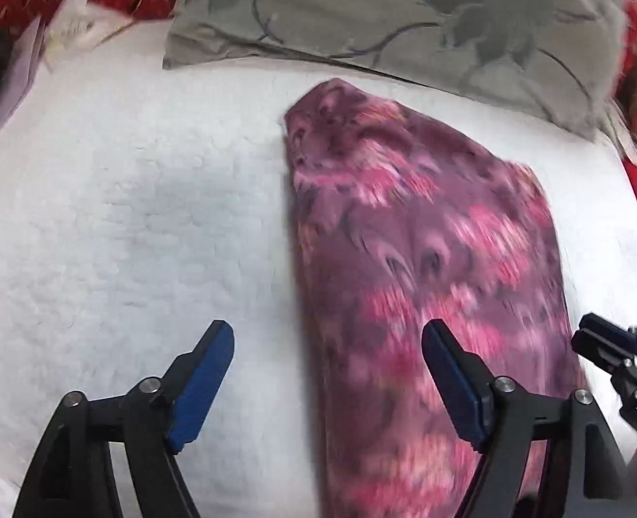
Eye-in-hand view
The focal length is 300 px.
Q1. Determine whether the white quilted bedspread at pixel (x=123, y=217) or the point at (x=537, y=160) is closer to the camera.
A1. white quilted bedspread at pixel (x=123, y=217)

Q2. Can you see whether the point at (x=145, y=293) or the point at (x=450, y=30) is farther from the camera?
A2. point at (x=450, y=30)

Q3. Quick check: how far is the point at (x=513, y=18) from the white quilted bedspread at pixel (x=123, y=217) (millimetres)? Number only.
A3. 416

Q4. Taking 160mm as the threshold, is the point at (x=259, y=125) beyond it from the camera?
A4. yes

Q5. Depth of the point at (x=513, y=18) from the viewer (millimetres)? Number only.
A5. 188

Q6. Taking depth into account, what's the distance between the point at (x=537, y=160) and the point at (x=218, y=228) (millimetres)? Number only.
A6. 358

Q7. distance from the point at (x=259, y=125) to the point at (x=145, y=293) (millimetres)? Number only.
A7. 152

